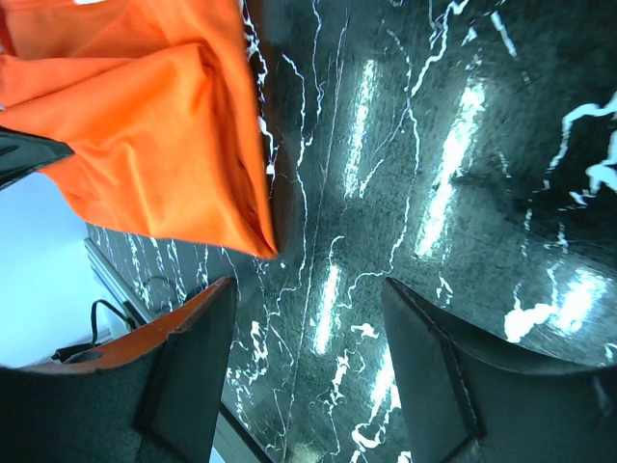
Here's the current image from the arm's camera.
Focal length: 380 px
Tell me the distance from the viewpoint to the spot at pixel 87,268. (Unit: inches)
About 33.1 inches.
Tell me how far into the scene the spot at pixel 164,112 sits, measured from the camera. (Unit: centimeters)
About 26.1 centimeters.
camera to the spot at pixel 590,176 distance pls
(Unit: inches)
About 5.2 inches.
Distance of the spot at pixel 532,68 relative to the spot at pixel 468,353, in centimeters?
About 11.1 centimeters.
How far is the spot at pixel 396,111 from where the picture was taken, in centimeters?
About 17.7 centimeters.
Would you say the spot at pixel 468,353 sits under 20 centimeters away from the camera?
Yes.
